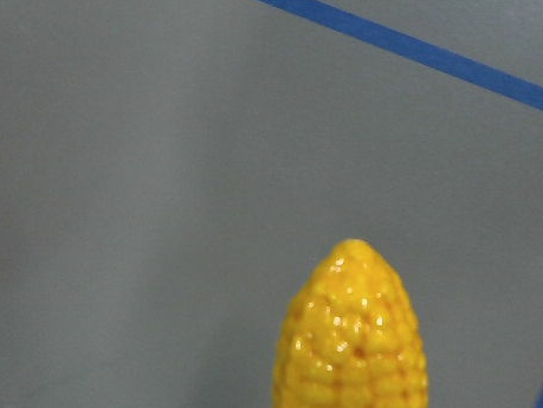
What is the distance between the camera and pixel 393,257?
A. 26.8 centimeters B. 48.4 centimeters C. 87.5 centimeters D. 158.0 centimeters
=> A
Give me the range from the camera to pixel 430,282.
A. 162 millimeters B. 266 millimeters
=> B
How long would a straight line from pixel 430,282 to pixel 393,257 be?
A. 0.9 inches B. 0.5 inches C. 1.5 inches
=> A
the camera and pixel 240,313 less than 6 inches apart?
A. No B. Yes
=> A
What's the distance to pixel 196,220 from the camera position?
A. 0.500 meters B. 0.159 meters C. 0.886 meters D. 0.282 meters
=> D
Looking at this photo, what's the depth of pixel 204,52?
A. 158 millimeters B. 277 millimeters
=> B
